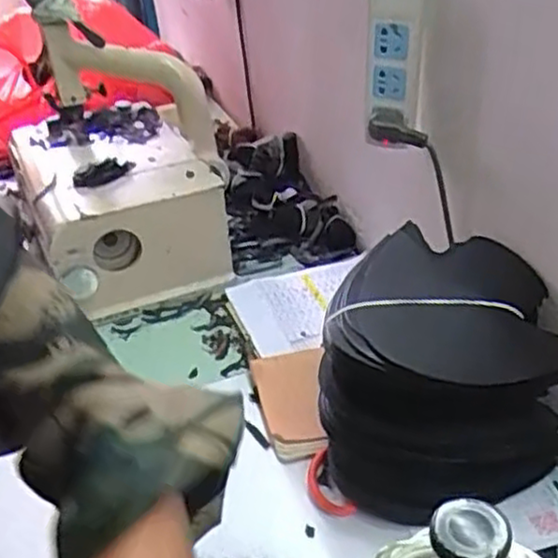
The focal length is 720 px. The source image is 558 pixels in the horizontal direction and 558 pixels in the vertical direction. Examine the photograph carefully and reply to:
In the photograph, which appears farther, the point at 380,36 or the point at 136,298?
the point at 136,298

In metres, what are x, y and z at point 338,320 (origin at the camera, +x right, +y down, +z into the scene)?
(0.047, 0.033, 0.573)

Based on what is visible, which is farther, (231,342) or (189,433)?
(231,342)

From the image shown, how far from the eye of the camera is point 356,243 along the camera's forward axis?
100.5cm

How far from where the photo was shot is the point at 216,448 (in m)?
0.34

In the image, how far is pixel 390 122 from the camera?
0.71 metres

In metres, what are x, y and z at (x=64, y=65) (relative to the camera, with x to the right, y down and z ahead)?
(-0.275, -0.274, 0.967)

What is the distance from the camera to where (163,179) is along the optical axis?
0.90m

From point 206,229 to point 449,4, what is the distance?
417 millimetres

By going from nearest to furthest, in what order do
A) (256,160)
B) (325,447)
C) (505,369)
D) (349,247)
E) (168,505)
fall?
(168,505)
(505,369)
(325,447)
(349,247)
(256,160)

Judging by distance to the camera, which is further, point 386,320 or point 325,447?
point 325,447

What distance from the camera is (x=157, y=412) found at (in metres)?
0.36

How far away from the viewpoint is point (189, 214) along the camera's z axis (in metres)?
0.88

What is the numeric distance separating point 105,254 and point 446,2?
1.616 ft

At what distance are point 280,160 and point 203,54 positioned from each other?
0.43 m

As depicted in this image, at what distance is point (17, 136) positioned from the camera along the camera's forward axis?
1.03m

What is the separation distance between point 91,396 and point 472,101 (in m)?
0.46

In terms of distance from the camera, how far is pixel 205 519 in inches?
15.78

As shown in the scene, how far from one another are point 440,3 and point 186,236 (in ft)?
1.37

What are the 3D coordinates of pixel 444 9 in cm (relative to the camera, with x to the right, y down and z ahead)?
(13.7, -22.3, 60.4)

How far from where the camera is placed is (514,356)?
1.807 feet

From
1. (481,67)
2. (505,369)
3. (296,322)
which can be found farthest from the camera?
(296,322)

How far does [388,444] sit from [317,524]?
0.372ft
